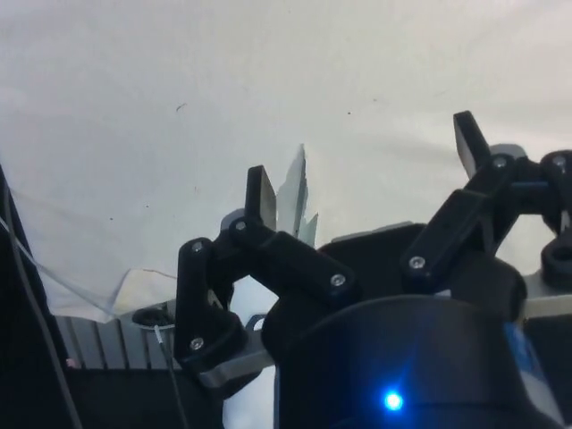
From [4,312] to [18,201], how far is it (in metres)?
0.228

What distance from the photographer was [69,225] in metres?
0.772

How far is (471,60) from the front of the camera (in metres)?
0.602

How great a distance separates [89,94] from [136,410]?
2.140ft

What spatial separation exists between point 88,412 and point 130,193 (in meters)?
0.524

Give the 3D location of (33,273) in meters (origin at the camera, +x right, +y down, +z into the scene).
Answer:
(-0.390, 0.076, 0.840)

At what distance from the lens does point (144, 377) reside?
1052 millimetres

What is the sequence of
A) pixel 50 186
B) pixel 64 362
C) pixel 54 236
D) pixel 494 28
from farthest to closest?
pixel 64 362, pixel 54 236, pixel 50 186, pixel 494 28

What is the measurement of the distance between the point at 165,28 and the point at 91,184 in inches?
9.83

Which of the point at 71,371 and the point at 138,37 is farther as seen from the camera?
the point at 71,371

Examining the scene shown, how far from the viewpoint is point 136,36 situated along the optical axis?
576 millimetres

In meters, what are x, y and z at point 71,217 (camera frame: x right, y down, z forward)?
(-0.300, -0.009, 0.761)

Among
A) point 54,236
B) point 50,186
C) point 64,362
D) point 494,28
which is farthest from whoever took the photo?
point 64,362

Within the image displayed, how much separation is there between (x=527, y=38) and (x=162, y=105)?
410 millimetres

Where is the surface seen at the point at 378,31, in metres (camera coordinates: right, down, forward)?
(0.096, -0.203, 0.577)

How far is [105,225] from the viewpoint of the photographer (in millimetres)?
773

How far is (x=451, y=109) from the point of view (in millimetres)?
645

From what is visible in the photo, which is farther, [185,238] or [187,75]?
[185,238]

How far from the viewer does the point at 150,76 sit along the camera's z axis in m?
0.609

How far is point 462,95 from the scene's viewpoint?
63.2 cm

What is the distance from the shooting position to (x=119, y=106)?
636 mm

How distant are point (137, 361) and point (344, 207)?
535 millimetres

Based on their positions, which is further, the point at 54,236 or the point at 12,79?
the point at 54,236
